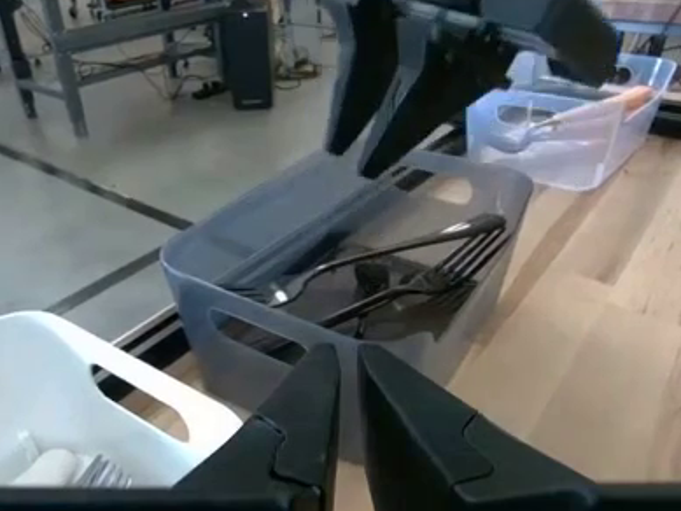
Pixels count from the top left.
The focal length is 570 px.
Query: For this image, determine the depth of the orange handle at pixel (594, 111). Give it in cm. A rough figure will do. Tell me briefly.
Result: The orange handle at pixel (594, 111) sits about 49 centimeters away.
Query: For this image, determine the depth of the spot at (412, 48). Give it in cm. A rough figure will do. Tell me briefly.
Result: The spot at (412, 48) sits about 26 centimeters away.
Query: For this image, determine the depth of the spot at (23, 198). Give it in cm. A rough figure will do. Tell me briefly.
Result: The spot at (23, 198) sits about 256 centimeters away.
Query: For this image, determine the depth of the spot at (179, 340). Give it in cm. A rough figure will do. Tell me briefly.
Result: The spot at (179, 340) sits about 32 centimeters away.
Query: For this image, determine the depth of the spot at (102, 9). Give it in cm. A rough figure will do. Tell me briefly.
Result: The spot at (102, 9) sits about 356 centimeters away.
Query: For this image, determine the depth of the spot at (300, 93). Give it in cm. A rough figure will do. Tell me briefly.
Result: The spot at (300, 93) sits about 398 centimeters away.
